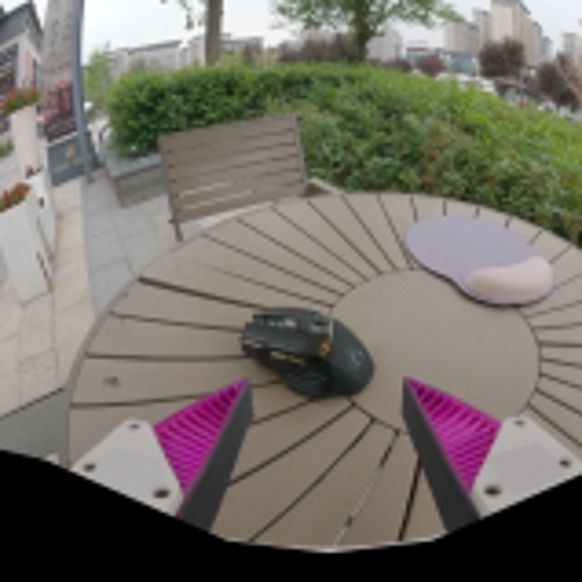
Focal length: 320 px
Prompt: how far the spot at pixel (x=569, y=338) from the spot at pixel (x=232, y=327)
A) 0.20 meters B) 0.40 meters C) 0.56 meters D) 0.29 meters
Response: B)

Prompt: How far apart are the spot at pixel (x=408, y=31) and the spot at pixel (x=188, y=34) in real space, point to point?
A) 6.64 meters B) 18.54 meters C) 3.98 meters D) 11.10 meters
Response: C)

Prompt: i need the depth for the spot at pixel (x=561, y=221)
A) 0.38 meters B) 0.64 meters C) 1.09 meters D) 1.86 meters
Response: C)

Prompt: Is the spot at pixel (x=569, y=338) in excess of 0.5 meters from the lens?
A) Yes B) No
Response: B)

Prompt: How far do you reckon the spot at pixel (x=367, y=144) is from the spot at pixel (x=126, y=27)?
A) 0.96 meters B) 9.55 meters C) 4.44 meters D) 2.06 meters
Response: C)

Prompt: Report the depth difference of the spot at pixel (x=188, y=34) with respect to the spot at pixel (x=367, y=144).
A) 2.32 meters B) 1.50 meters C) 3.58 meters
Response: B)

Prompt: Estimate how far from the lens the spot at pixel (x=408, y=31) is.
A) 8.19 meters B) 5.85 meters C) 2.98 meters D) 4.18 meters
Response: D)

